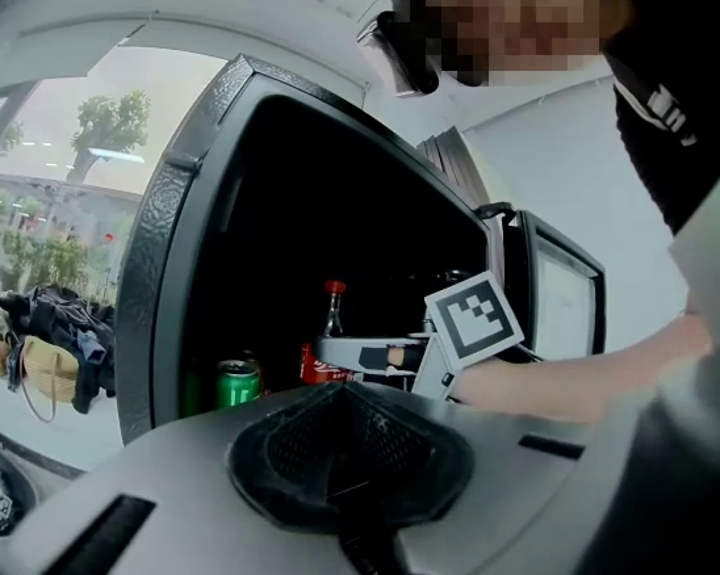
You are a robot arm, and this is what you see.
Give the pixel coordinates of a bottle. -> (333, 314)
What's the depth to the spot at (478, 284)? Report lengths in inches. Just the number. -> 7
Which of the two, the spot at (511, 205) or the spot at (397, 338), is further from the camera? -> spot at (511, 205)
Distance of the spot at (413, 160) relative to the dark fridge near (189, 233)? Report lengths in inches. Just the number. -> 7
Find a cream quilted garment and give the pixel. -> can't see any cream quilted garment
